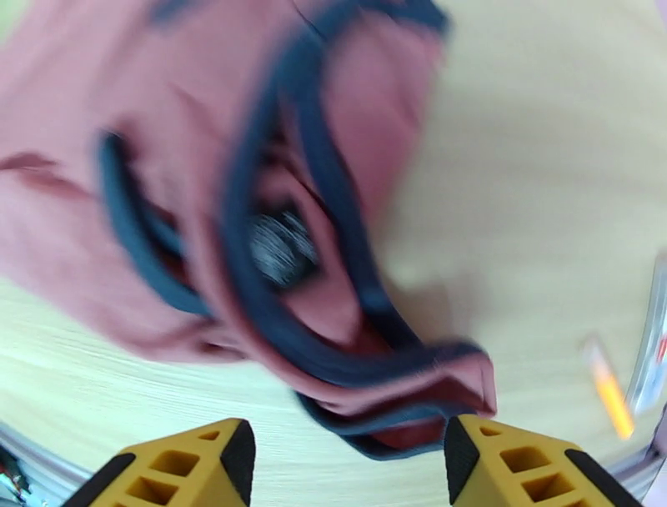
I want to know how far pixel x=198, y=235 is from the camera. 147 millimetres
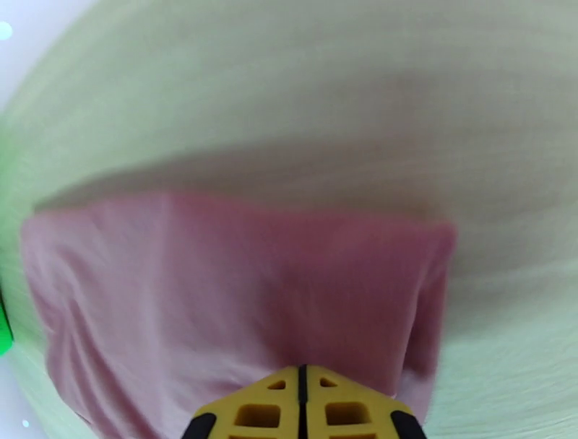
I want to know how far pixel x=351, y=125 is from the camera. 93 millimetres
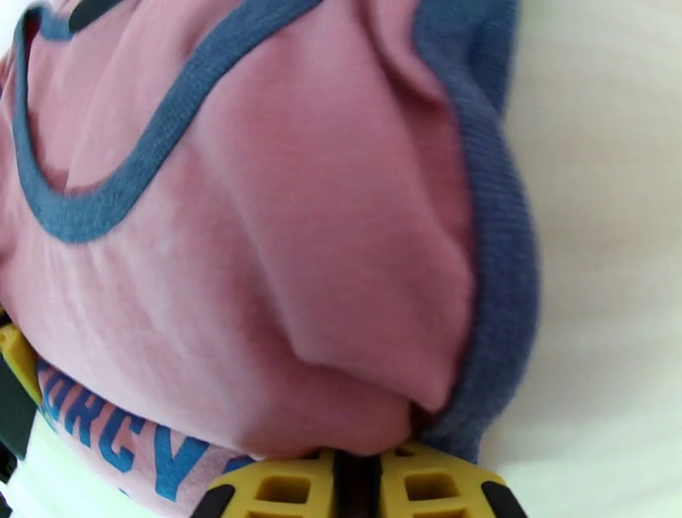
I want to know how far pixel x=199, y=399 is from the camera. 89 millimetres
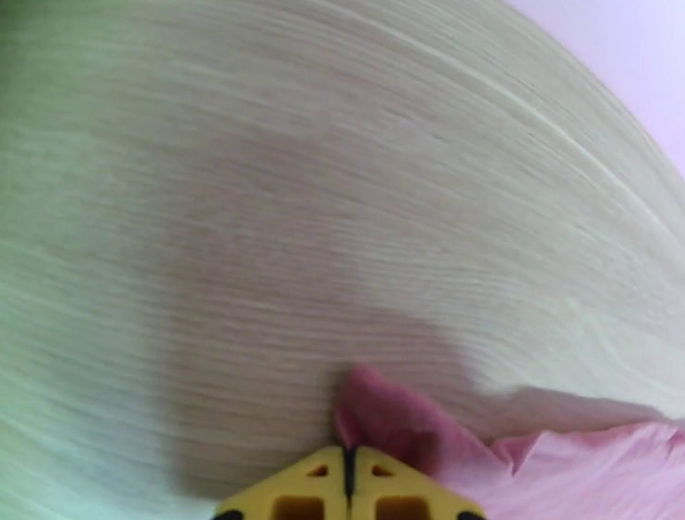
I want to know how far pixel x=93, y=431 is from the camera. 72 millimetres
